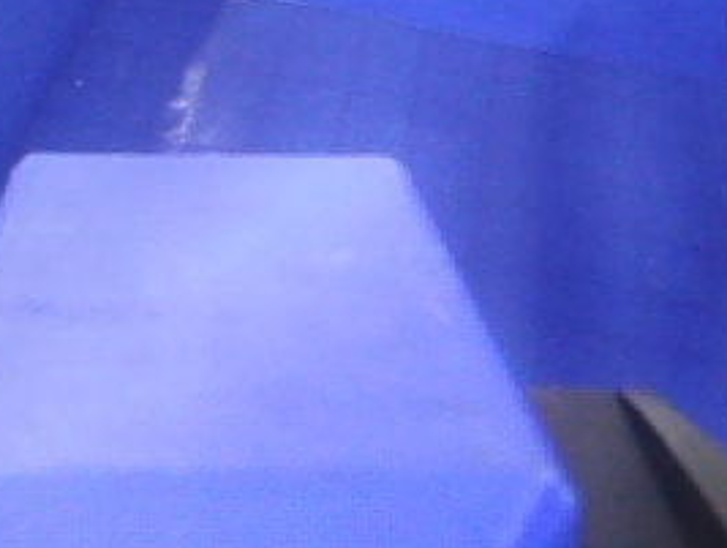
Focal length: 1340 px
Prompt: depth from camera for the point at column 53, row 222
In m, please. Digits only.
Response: 0.11

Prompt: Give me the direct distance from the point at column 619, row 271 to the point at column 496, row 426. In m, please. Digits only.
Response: 0.45

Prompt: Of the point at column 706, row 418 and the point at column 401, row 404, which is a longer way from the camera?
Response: point at column 706, row 418

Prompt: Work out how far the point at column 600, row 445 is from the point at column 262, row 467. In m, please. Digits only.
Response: 0.03

